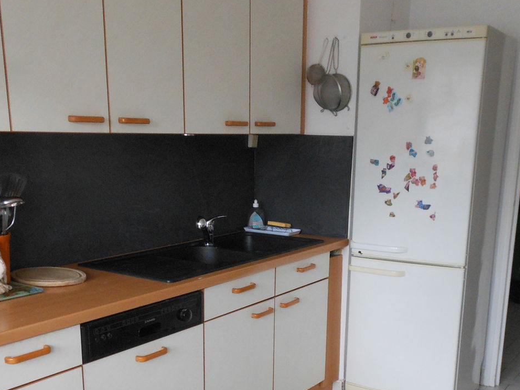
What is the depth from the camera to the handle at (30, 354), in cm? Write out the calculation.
Edge pixels: (4, 362), (52, 348)
Actual span across the view ≈ 14.5 cm
Span in the image = √((52 - 4)² + (362 - 348)²) = 50 px
Focal length ≈ 640 px
Distance from the camera = focal length × actual span / span in the image = 640 × 14.5 / 50 = 185.6 cm
